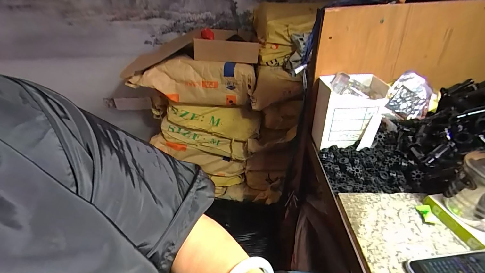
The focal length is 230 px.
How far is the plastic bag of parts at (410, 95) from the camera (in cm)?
50.2
